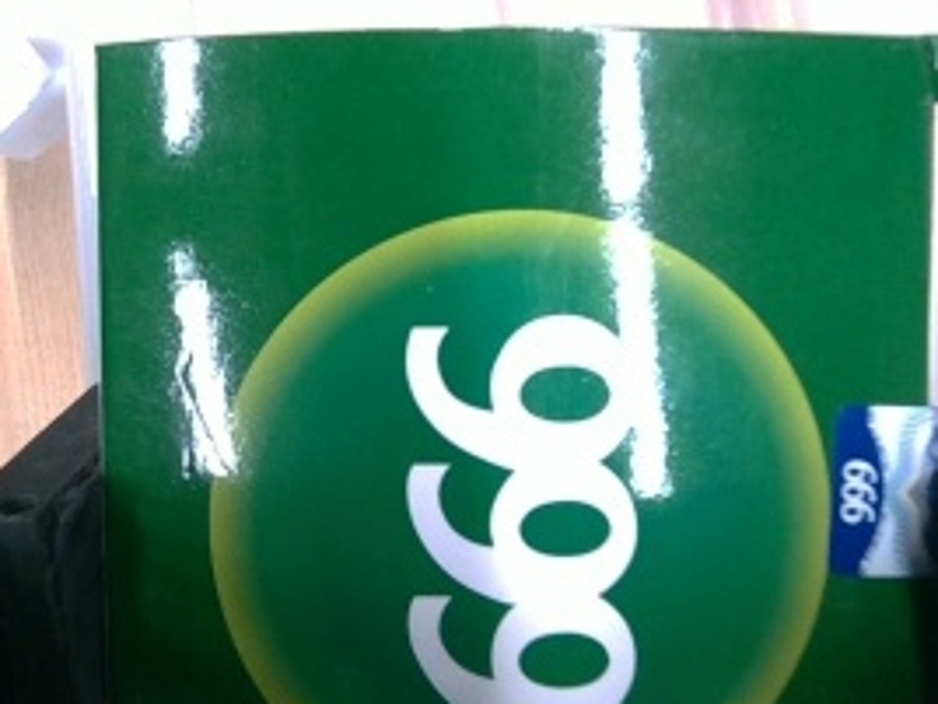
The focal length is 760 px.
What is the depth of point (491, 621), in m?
0.069
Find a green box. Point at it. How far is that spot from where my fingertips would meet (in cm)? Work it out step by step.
Where the fingertips would meet: at (479, 397), depth ≈ 11.2 cm
Green box: at (516, 264), depth ≈ 6.6 cm
Forward = object depth - fingertip depth = 6.6 - 11.2 = -4.6 cm
Right of the fingertips ≈ 0.0 cm
Down from the fingertips ≈ -1.4 cm
Straight-line distance = √(forward² + right² + down²) = √((-4.6)² + 0.0² + (-1.4)²) = 4.8 cm
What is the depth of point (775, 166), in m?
0.067
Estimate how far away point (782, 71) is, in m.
0.066
